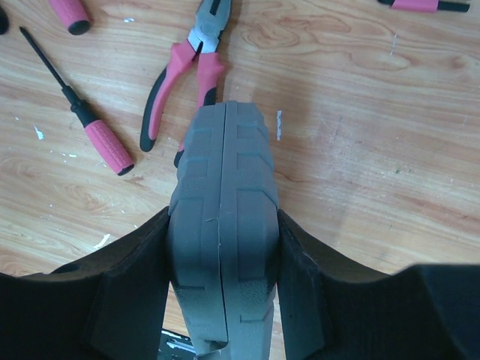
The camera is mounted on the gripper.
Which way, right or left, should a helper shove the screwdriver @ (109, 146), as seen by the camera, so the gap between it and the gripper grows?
left
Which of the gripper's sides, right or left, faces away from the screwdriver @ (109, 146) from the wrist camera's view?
right
